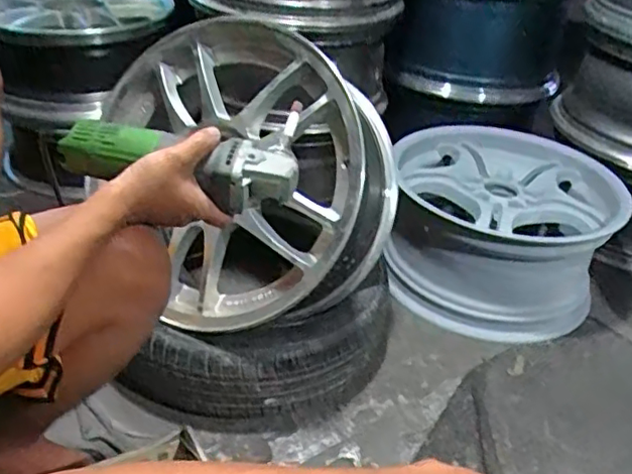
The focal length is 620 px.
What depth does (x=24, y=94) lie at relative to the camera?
131.6cm

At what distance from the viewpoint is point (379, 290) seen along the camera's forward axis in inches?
41.56

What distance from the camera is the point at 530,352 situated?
1.154m

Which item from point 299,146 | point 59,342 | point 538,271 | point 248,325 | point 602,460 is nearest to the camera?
point 59,342

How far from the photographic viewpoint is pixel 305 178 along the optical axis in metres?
1.470

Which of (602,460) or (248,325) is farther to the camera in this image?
(602,460)

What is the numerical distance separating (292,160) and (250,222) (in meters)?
0.248

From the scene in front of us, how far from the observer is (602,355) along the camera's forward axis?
3.813ft

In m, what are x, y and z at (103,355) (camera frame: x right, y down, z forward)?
(-0.224, 0.125, 0.639)

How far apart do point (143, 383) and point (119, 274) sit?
1.286 ft

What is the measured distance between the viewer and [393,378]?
1.054m

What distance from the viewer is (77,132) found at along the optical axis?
2.176 feet

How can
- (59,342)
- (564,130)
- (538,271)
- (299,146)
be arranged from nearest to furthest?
(59,342)
(538,271)
(299,146)
(564,130)

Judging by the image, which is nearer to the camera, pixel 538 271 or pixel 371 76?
pixel 538 271

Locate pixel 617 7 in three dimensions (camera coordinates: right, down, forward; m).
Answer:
(0.607, -0.463, 1.269)

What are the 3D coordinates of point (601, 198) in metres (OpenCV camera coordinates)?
(0.594, -0.081, 1.309)

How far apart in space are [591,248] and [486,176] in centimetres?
26.5

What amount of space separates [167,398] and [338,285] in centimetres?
32.3

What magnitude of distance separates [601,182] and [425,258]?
0.449 m

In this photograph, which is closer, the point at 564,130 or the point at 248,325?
the point at 248,325

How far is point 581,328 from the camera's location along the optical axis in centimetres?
121.8

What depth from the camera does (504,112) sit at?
64.46 inches

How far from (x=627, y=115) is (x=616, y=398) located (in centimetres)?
63.8
